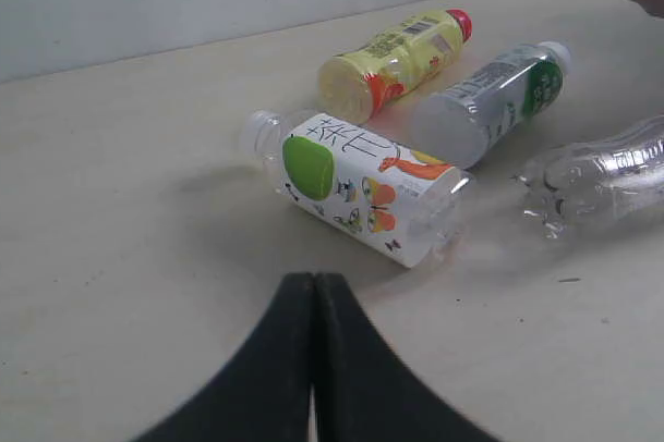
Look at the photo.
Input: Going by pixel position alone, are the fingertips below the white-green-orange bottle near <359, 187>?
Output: Yes.
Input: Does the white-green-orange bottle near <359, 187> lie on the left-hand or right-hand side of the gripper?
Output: Right.
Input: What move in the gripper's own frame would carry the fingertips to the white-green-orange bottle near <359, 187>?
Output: 2.7 cm right, 5.5 cm down, 20.8 cm forward.
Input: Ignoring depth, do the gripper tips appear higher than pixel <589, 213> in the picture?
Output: No.
